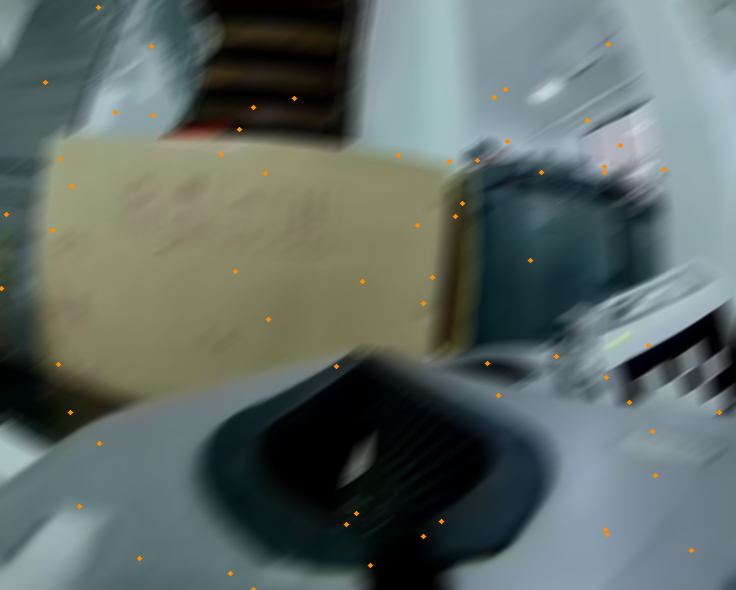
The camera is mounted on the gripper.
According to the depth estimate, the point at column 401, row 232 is 29 centimeters from the camera.
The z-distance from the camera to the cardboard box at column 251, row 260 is 27 centimeters.
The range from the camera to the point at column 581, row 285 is 68 centimeters.
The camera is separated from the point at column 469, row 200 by 31 centimeters.
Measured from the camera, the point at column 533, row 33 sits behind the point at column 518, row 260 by 255 centimeters.
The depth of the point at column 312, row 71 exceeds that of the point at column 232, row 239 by 111 centimeters.
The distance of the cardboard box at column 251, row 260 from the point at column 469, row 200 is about 25 centimeters.
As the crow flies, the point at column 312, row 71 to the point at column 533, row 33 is 487 centimeters.
